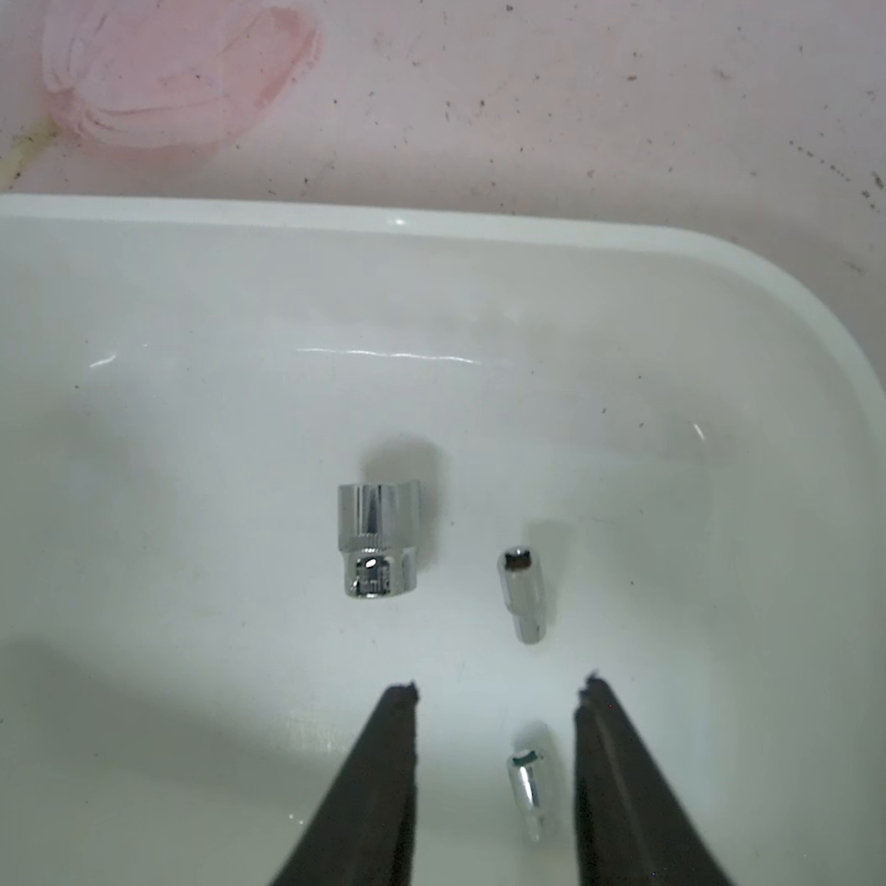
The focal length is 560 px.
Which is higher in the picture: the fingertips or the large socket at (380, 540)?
The large socket at (380, 540).

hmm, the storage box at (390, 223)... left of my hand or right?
Left.

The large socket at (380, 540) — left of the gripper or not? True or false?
True.

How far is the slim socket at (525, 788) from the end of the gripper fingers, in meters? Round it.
~0.08 m.

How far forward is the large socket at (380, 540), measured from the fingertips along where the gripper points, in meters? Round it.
~0.07 m.

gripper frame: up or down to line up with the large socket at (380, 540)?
Down.

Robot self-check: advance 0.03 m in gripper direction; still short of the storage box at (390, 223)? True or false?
True.

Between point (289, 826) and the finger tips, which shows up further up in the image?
The finger tips.

